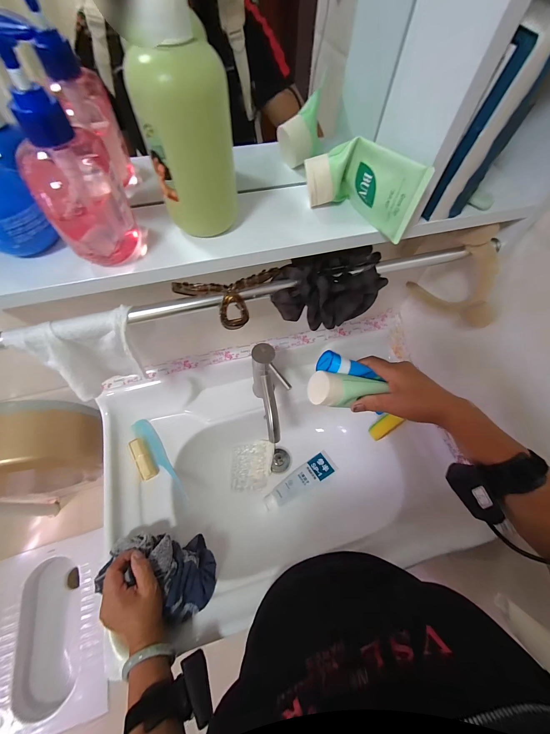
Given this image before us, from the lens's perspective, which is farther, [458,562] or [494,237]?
[458,562]

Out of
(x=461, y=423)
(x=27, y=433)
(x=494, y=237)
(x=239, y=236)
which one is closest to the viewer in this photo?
(x=239, y=236)

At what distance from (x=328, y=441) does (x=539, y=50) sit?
666 millimetres

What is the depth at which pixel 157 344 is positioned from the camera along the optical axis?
561 millimetres

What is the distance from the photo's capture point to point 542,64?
19.6cm

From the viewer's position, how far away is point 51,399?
1.977 feet

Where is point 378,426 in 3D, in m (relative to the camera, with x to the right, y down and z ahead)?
(0.231, 0.132, 0.616)

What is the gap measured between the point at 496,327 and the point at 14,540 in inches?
79.70

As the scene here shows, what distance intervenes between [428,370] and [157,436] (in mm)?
587

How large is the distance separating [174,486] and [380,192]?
60.3 cm

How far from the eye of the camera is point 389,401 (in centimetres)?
36.7

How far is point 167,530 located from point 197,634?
0.548ft

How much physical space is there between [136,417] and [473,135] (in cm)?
68.4

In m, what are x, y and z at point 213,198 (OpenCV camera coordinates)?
(-0.056, -0.153, 0.254)

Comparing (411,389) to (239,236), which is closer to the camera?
(239,236)

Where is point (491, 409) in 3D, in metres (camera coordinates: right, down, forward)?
(0.355, 0.069, 0.456)

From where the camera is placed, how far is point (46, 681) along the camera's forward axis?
103.0 centimetres

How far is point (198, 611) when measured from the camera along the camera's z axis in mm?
468

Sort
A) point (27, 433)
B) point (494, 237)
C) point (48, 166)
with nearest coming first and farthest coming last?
point (48, 166) < point (494, 237) < point (27, 433)

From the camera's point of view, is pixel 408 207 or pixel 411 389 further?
pixel 411 389

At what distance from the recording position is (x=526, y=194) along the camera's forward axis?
33.4cm

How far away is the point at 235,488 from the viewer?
0.675 m

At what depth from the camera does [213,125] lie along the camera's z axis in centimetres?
21.6
